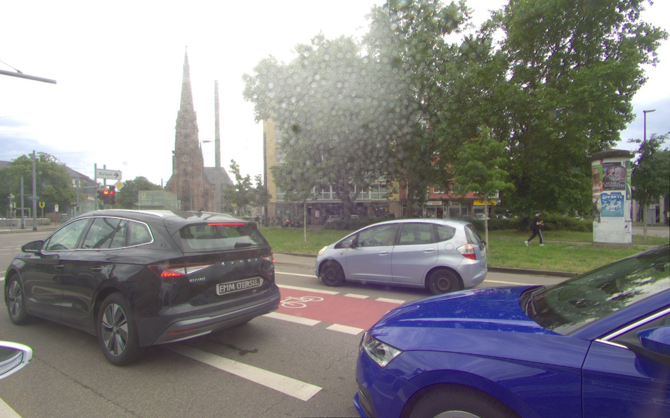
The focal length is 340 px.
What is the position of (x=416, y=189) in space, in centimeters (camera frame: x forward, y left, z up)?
(3527, -837, 257)

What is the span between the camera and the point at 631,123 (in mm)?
22954

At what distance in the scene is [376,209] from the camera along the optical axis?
168 ft

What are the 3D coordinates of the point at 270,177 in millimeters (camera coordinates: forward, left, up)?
(50920, 9665, 5458)

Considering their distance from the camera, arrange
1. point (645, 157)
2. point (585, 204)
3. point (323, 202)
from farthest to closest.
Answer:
1. point (323, 202)
2. point (585, 204)
3. point (645, 157)

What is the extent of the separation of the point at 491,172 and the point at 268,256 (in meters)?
11.2

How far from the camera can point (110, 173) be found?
1947cm

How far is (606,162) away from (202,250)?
17.7m

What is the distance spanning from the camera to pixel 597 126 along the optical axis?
18.7 meters

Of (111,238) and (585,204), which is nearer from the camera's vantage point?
(111,238)

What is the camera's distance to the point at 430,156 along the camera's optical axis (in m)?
34.4

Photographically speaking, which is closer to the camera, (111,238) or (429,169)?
(111,238)

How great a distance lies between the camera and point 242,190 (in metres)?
28.6

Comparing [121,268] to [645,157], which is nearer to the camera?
[121,268]

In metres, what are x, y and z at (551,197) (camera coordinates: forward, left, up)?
(23.93, -15.13, 1.19)

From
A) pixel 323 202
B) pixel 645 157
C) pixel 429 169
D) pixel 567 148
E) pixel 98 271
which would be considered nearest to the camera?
pixel 98 271

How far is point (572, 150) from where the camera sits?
2051cm

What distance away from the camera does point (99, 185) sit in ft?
155

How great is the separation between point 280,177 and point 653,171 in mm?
32241

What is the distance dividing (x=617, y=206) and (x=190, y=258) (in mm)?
17762

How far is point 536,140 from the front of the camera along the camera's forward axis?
21508 mm

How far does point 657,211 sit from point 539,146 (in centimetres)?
5125

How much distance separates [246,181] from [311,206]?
22.7 meters
